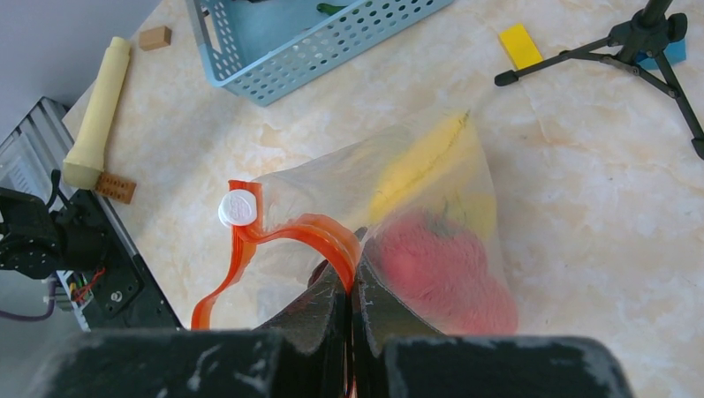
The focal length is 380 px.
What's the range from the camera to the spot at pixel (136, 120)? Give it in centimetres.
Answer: 57.6
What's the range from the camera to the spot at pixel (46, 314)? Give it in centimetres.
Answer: 55.5
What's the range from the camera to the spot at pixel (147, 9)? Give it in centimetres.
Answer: 66.2
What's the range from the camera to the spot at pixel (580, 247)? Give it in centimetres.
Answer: 34.6
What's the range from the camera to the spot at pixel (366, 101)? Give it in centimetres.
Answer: 45.0
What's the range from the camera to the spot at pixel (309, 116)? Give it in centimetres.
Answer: 47.3
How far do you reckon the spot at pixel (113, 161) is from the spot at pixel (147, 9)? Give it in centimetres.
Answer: 28.4
